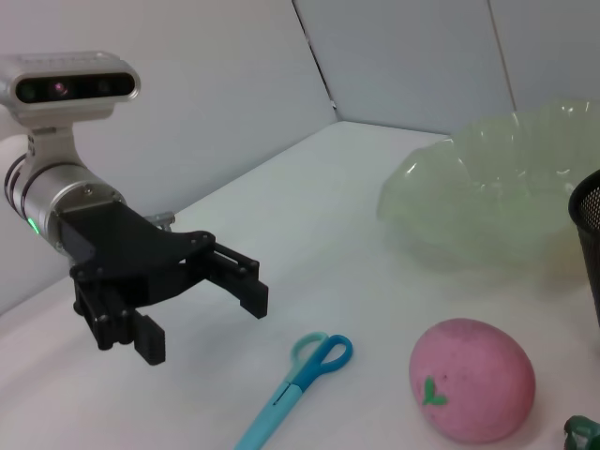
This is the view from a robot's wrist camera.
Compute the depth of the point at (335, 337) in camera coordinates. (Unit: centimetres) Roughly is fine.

43

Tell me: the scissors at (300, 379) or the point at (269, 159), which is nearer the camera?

scissors at (300, 379)

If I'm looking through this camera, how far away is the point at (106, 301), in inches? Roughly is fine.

13

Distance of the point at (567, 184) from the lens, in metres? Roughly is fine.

0.50

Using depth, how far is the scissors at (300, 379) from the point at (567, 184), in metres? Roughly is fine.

0.29

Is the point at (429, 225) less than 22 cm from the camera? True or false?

False.

